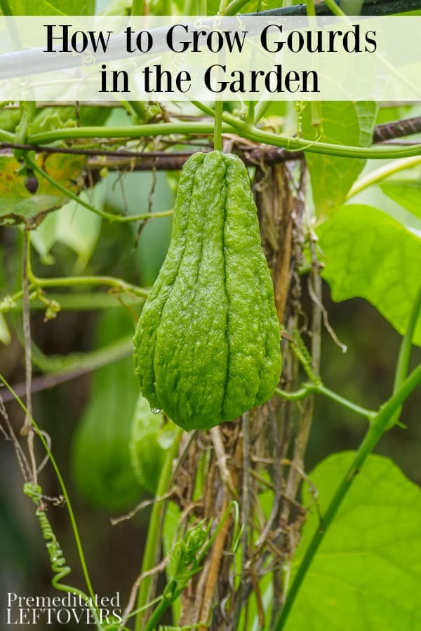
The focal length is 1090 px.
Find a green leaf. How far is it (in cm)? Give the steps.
Position in the image: (336, 133)
Endpoints: (323, 217), (344, 102)
Size in the image = √((344 − 323)² + (217 − 102)²) = 117 px
True size ≈ 7.7 cm
Depth = focal length × true size / size in the image = 1090 × 7.7 / 117 = 71.7 cm
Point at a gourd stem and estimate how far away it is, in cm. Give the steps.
Position in the image: (218, 126)
Endpoints: (217, 150), (219, 101)
Size in the image = √((219 − 217)² + (150 − 101)²) = 49 px
True size ≈ 2.4 cm
Depth = focal length × true size / size in the image = 1090 × 2.4 / 49 = 53.4 cm
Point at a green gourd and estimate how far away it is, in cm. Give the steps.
Position in the image: (209, 304)
Endpoints: (203, 428), (219, 153)
Size in the image = √((219 − 203)² + (428 − 153)²) = 275 px
True size ≈ 13.5 cm
Depth = focal length × true size / size in the image = 1090 × 13.5 / 275 = 53.5 cm
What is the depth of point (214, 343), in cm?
52.3
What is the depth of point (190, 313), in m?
0.529
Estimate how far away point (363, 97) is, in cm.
70.2
